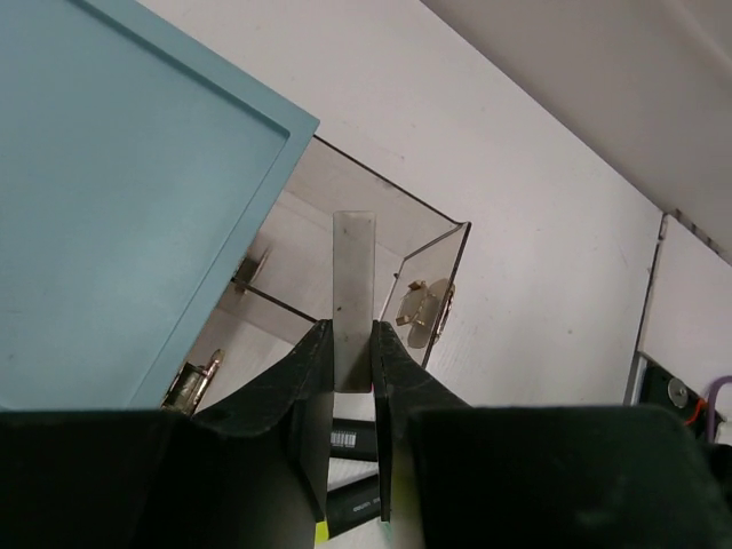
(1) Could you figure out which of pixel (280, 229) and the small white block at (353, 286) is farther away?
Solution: pixel (280, 229)
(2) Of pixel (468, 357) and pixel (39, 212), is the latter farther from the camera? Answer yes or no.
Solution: No
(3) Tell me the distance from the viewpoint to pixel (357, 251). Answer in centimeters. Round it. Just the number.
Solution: 13
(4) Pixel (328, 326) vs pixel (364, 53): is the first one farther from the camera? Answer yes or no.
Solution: No
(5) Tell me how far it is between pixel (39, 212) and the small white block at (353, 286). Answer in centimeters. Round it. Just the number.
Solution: 11
